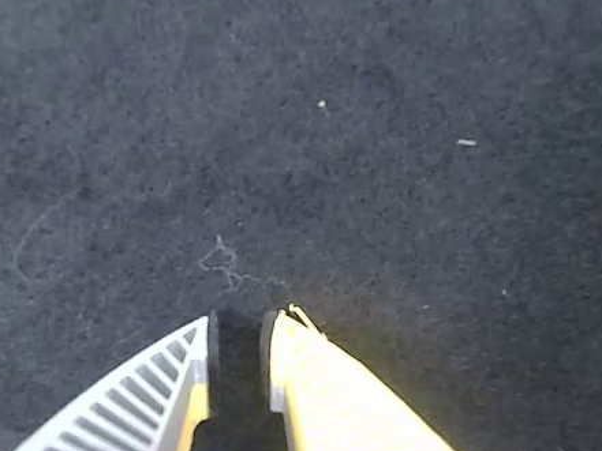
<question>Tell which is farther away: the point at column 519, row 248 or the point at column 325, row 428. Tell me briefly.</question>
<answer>The point at column 519, row 248 is farther.</answer>
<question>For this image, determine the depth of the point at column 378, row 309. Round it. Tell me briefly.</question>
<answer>Approximately 5 inches.</answer>
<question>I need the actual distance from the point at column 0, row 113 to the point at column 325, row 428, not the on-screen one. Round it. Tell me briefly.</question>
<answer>Straight line: 3 inches.</answer>
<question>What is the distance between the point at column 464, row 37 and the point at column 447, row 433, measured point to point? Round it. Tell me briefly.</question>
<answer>I'd say 3 inches.</answer>
